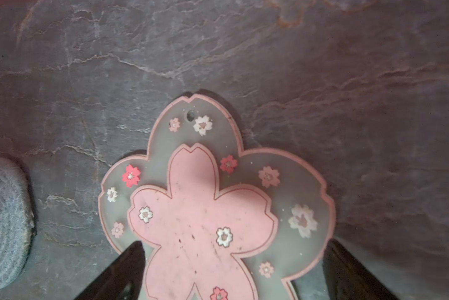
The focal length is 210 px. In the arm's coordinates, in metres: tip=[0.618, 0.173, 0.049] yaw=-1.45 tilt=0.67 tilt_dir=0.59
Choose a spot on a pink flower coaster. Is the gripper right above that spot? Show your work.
Pink flower coaster: pixel (214, 222)
Spot straight below the gripper: (247, 237)
Offset right in the image: about -0.020 m
Offset up in the image: about 0.007 m
Image right, in the arm's axes = (cos(yaw), sin(yaw)) = (cos(-1.45), sin(-1.45)) = (0.121, -0.993)
Image up, in the arm's axes = (-sin(yaw), cos(yaw)) = (0.993, 0.121)
Move = offset right * image right + offset up * image up = -0.020 * (0.121, -0.993) + 0.007 * (0.993, 0.121) = (0.005, 0.021) m
Goal = tip + move = (0.618, 0.173) + (0.005, 0.021) = (0.623, 0.194) m
Length of the move = sqrt(0.005^2 + 0.021^2) = 0.022 m
Lined up (within 0.02 m)? 0.022 >= 0.02, so no
